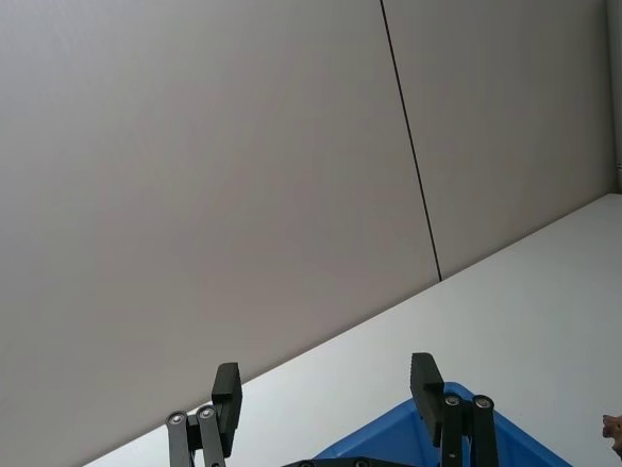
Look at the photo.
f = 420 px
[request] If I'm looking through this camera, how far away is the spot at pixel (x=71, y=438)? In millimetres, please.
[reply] Estimated at 499 mm.
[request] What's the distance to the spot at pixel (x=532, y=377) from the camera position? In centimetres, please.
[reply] Roughly 45.8 cm.
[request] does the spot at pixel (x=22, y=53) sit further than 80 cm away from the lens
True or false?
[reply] False
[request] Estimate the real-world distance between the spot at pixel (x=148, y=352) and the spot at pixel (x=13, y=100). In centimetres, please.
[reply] About 31.9 cm, straight-line.
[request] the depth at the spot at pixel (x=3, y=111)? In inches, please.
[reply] Roughly 16.4 in.
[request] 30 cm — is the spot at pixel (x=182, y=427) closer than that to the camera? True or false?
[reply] True
